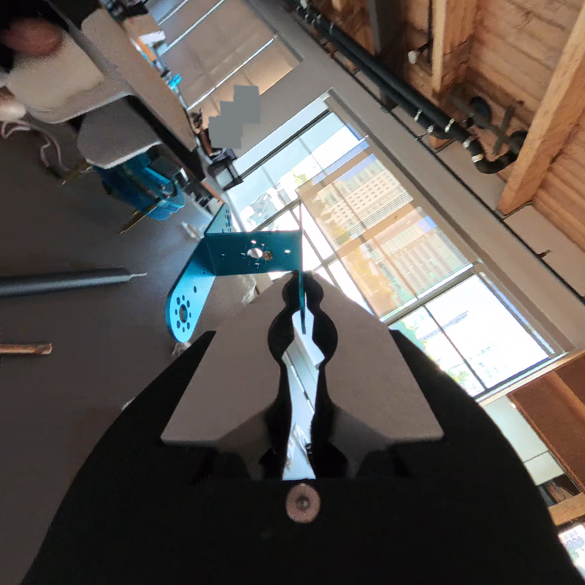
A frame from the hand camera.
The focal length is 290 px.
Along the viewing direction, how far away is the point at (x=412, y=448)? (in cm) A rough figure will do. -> The point at (x=412, y=448) sits about 6 centimetres away.
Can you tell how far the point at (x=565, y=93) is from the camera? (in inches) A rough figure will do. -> Around 71 inches.
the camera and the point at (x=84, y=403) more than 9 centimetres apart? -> Yes.
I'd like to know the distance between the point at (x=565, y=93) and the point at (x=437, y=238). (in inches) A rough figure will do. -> 74 inches
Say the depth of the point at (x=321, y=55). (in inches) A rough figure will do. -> Depth: 195 inches.
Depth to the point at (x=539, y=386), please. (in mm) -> It's about 2566 millimetres away.
